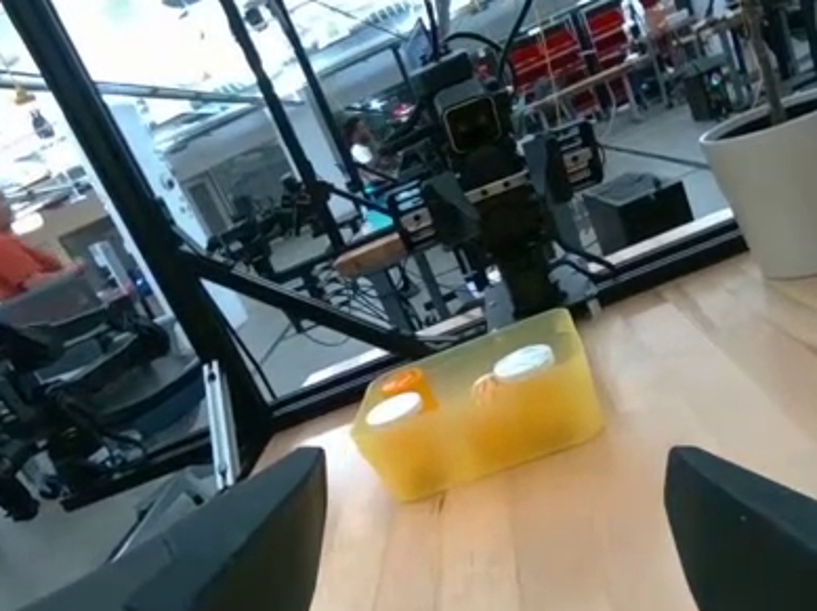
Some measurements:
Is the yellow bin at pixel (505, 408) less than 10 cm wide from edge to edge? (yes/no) No.
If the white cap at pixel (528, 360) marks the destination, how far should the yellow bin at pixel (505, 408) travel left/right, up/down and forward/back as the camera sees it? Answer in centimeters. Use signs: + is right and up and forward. (+1.9, +3.5, +1.7)
